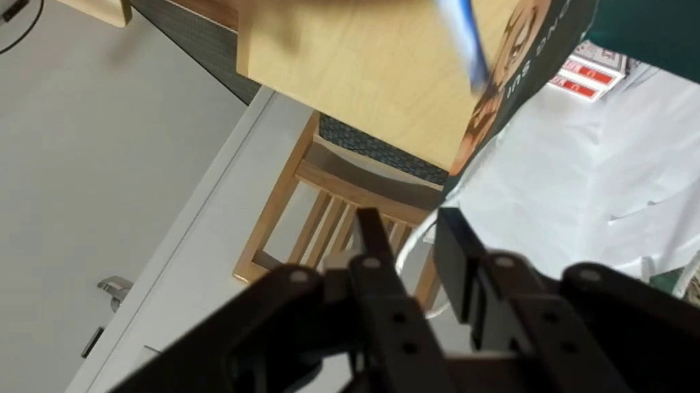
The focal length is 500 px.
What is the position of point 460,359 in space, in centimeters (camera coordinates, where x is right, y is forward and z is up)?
(2.1, 9.8, -3.1)

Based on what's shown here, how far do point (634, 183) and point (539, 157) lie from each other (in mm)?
87

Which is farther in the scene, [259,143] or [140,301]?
[259,143]

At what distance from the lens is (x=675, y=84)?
1.280 ft

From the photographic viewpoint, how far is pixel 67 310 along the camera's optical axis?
1493 millimetres

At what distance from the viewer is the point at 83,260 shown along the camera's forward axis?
5.065ft

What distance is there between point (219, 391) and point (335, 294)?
4.4cm

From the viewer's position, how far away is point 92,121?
1710 millimetres

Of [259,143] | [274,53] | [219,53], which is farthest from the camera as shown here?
[219,53]

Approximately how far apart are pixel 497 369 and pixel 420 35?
51.7 centimetres

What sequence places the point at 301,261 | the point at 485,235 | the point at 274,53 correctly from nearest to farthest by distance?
the point at 485,235, the point at 274,53, the point at 301,261

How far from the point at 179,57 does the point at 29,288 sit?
0.967 meters

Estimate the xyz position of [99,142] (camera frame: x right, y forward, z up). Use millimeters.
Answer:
(-860, 1685, 186)

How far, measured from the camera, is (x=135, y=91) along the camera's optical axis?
179.8 centimetres

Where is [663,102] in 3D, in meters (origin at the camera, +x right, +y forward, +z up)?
(0.236, 0.396, 0.071)

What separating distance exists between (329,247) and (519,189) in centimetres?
88.5

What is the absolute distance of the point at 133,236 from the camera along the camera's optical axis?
159.8 cm

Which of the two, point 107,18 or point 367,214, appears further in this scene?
point 107,18

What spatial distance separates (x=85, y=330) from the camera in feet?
4.889

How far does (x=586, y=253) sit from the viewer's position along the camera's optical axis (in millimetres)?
395

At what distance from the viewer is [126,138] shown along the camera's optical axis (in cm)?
171.8

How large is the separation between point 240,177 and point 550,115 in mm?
1123

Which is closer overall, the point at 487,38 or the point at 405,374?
the point at 405,374
